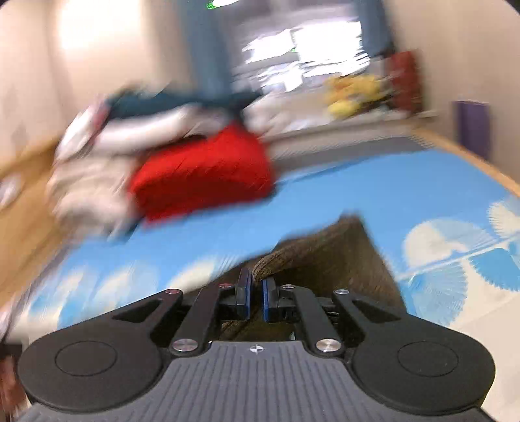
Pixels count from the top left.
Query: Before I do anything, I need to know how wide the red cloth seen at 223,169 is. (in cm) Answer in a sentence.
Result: Width-wise, the red cloth seen at 223,169 comes in at 25.6 centimeters.
